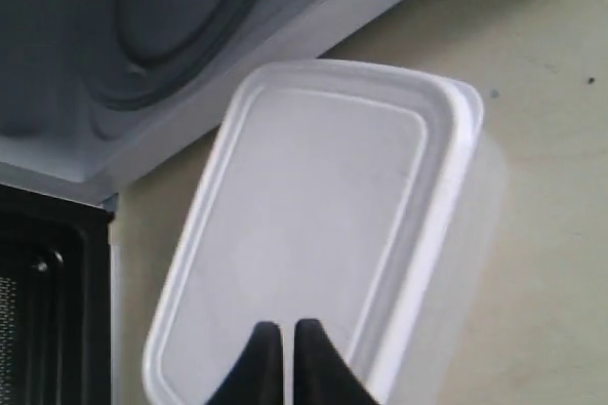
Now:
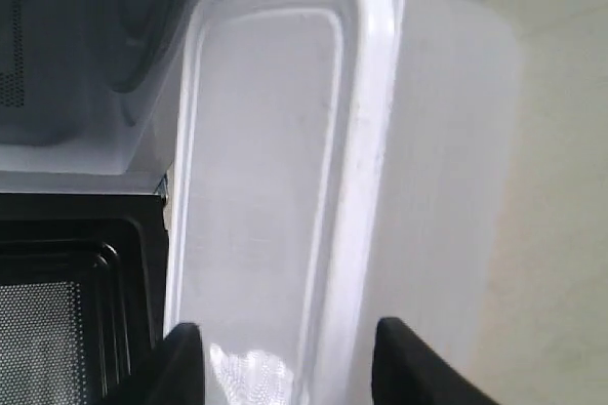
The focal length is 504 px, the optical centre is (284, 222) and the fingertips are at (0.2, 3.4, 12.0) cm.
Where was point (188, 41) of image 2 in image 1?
[238, 93]
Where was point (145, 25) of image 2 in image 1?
[162, 61]
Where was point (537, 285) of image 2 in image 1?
[500, 328]
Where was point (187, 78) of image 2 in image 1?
[229, 121]
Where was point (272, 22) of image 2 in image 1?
[348, 105]
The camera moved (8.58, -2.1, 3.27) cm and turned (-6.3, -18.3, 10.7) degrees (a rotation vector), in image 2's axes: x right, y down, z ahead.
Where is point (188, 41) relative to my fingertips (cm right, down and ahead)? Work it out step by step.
Same point in image 1: (238, 93)
Lens distortion: small
With the camera's turn undone = (238, 93) rotated by (6.3, 18.3, -10.7) degrees = (371, 25)
Parallax in x = 371 - 188 = 183 px
Pixels from centre = 371 - 284 = 87 px
Depth = (focal length * move right - pixels from centre * move ahead) / parallax = (504 * 8.58 - 87 * 3.27) / 183 = (4324.32 - 284.49) / 183 = 4039.83 / 183 = 22.1 cm
Right of the camera = (x - centre x) * depth / focal length = (188 - 284) * 22.1 / 504 = -4.2 cm
Down from the camera = (y - centre y) * depth / focal length = (41 - 222) * 22.1 / 504 = -7.9 cm
From the fingertips = (right, down, depth) - fingertips = (-4.2, -7.9, 22.1) - (0.2, 3.4, 12.0) = (-4.4, -11.3, 10.1) cm
Between the fingers? no
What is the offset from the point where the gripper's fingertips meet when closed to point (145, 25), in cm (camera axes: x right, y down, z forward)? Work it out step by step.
Same point in image 1: (162, 61)
Lens distortion: small
With the camera's turn undone = (162, 61) rotated by (6.3, 18.3, -10.7) degrees = (290, 15)
Parallax in x = 290 - 145 = 145 px
Pixels from centre = 290 - 284 = 6 px
Depth = (focal length * move right - pixels from centre * move ahead) / parallax = (504 * 8.58 - 6 * 3.27) / 145 = (4324.32 - 19.62) / 145 = 4304.7 / 145 = 29.7 cm
Right of the camera = (x - centre x) * depth / focal length = (145 - 284) * 29.7 / 504 = -8.2 cm
Down from the camera = (y - centre y) * depth / focal length = (25 - 222) * 29.7 / 504 = -11.6 cm
From the fingertips = (right, down, depth) - fingertips = (-8.2, -11.6, 29.7) - (0.2, 3.4, 12.0) = (-8.4, -15.0, 17.7) cm
Between the fingers? no
